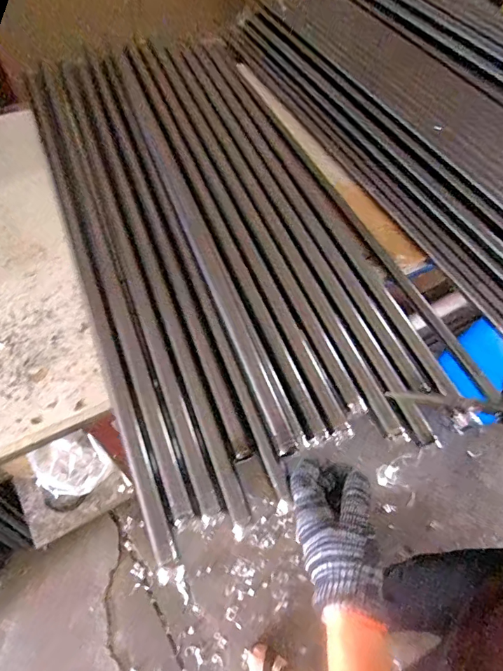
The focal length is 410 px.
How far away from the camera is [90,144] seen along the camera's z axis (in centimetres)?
64.9

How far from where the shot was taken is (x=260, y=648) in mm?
992

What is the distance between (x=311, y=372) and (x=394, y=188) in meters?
0.366

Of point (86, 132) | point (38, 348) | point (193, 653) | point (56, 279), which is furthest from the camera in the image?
point (193, 653)

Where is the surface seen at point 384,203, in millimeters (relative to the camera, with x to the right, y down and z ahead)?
(207, -205, 650)

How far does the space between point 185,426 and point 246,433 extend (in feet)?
0.213

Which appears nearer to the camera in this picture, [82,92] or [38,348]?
[38,348]

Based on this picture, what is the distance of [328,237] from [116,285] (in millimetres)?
296

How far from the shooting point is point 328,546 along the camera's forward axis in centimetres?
32.9

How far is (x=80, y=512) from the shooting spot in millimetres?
892

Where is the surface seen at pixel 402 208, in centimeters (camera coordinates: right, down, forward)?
(23.1, -19.4, 63.8)

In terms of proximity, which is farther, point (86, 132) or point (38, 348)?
point (86, 132)

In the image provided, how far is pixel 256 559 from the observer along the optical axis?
109.2cm

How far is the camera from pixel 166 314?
0.492m

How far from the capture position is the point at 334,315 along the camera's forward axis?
0.517 m

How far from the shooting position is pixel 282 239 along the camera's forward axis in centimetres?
57.9

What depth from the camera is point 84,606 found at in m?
1.003

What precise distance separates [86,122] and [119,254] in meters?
0.300

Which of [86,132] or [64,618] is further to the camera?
[64,618]

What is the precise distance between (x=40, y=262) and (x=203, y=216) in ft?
0.743

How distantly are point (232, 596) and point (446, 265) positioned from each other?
980 mm

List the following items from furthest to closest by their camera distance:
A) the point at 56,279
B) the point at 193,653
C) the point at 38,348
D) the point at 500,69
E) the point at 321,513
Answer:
the point at 193,653, the point at 500,69, the point at 56,279, the point at 38,348, the point at 321,513

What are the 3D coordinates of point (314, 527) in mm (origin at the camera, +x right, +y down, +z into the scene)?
(54, 166, 343)
